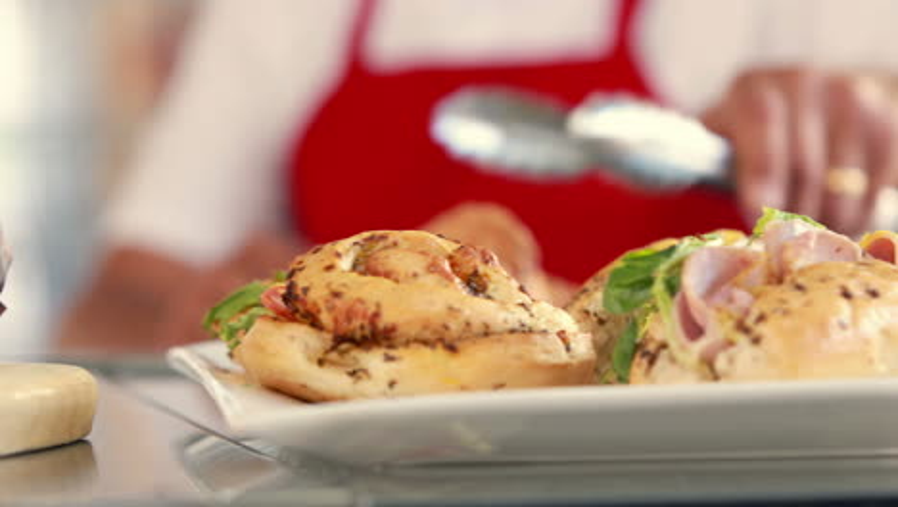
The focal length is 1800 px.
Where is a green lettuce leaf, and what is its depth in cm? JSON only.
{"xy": [647, 294], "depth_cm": 51.9}
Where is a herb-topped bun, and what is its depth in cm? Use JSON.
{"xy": [398, 323], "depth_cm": 51.0}
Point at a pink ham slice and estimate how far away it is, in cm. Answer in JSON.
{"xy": [716, 292], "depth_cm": 50.1}
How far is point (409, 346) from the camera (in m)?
0.507
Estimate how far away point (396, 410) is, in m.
0.449
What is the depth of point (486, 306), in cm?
51.2
